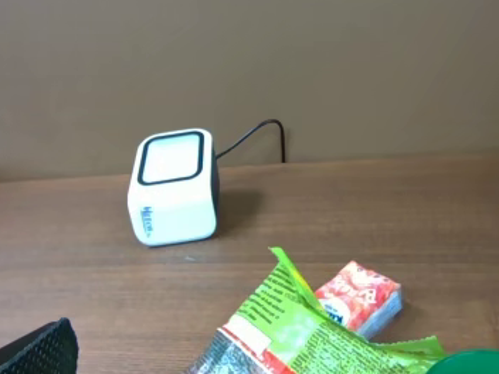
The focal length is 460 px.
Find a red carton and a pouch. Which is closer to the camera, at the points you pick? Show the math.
Red carton: at (359, 299), depth ≈ 33.6 cm
Pouch: at (288, 363), depth ≈ 26.0 cm
Depths: 26.0 < 33.6
Closer: pouch
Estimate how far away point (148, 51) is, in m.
0.604
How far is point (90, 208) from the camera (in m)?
0.602
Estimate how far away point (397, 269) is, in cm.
40.6
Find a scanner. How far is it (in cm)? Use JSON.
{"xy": [177, 189], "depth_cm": 47.6}
